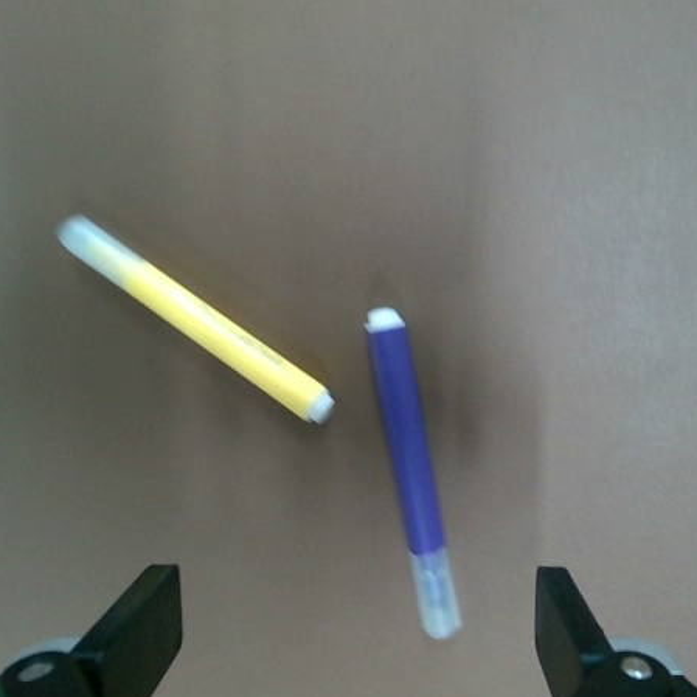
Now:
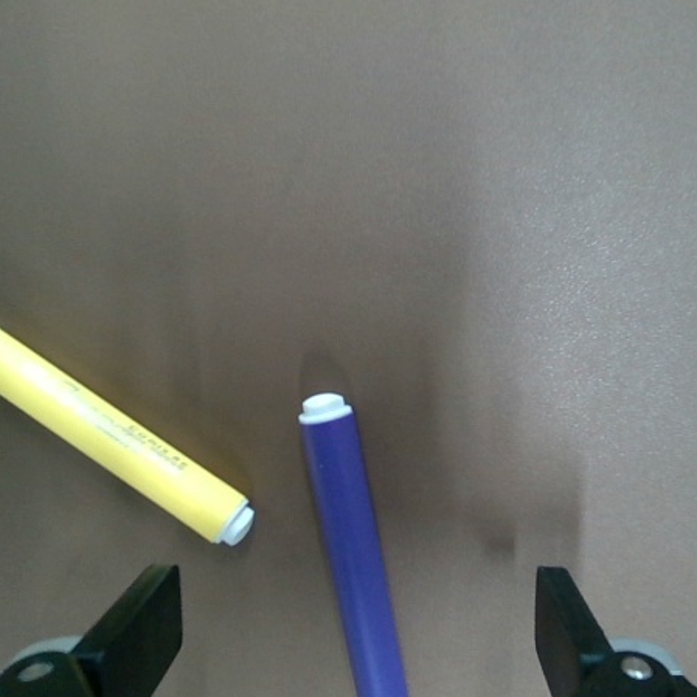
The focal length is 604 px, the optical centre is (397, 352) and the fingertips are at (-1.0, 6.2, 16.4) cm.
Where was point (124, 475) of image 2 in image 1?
[242, 371]
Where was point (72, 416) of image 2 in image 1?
[205, 329]
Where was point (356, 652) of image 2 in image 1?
[407, 507]
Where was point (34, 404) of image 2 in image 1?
[179, 320]
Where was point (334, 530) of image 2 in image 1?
[391, 411]
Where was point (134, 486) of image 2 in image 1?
[248, 379]
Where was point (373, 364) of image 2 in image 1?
[418, 285]
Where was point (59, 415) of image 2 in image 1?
[197, 328]
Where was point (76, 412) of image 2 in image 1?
[208, 326]
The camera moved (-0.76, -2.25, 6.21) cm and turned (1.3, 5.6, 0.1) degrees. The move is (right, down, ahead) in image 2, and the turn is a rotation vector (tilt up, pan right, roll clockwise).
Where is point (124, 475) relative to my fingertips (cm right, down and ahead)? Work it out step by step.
Same point in image 1: (242, 371)
Lens distortion: small
With the camera's turn undone = (242, 371) rotated by (-1.3, -5.6, -0.1) degrees = (177, 386)
Shift in y = 386 - 475 = -89 px
Pixels from centre = 386 - 352 = 34 px
Depth = (focal length · move down - pixels from centre · move ahead) / shift = (604 · (-2.25) - 34 · 6.21) / (-89) = (-1359 - 211.14) / (-89) = -1570.14 / (-89) = 17.6 cm
Right of the camera = (x - centre x) · depth / focal length = (124 - 397) · 17.6 / 604 = -8.0 cm
Down from the camera = (y - centre y) · depth / focal length = (475 - 352) · 17.6 / 604 = 3.6 cm
Offset = (right, down, depth) - fingertips = (-8.0, 3.6, 17.6) - (-1.0, 6.2, 16.4) = (-7.0, -2.6, 1.2) cm
Is that point where the fingertips would close? no
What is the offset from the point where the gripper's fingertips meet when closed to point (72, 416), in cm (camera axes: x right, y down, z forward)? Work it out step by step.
Same point in image 1: (205, 329)
Lens distortion: small
With the camera's turn undone = (205, 329) rotated by (-1.3, -5.6, -0.1) degrees = (138, 343)
Shift in y = 343 - 416 = -73 px
Pixels from centre = 343 - 352 = -9 px
Depth = (focal length · move down - pixels from centre · move ahead) / shift = (604 · (-2.25) - (-9) · 6.21) / (-73) = (-1359 - (-55.89)) / (-73) = -1303.11 / (-73) = 17.9 cm
Right of the camera = (x - centre x) · depth / focal length = (72 - 397) · 17.9 / 604 = -9.6 cm
Down from the camera = (y - centre y) · depth / focal length = (416 - 352) · 17.9 / 604 = 1.9 cm
Offset = (right, down, depth) - fingertips = (-9.6, 1.9, 17.9) - (-1.0, 6.2, 16.4) = (-8.6, -4.3, 1.5) cm
Is that point where the fingertips would close? no
